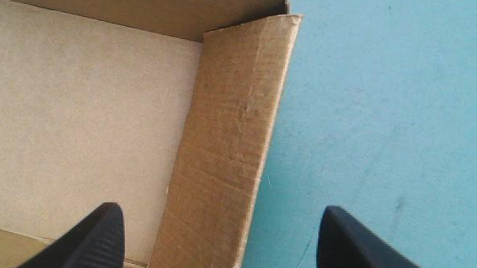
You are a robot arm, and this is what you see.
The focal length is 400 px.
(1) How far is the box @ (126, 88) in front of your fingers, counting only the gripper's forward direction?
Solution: 19.3 centimetres
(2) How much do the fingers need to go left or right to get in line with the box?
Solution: left by 7.1 centimetres
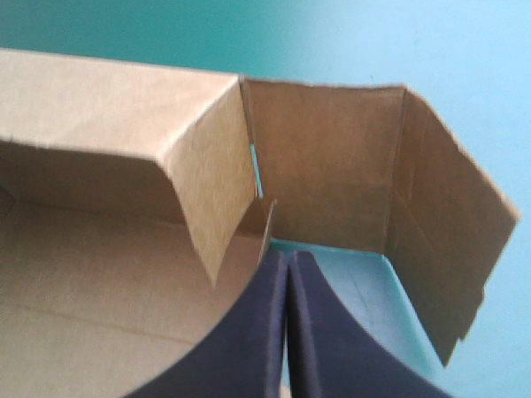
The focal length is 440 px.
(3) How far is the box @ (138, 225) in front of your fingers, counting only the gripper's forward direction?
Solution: 27.9 centimetres
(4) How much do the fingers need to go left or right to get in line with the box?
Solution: left by 14.3 centimetres
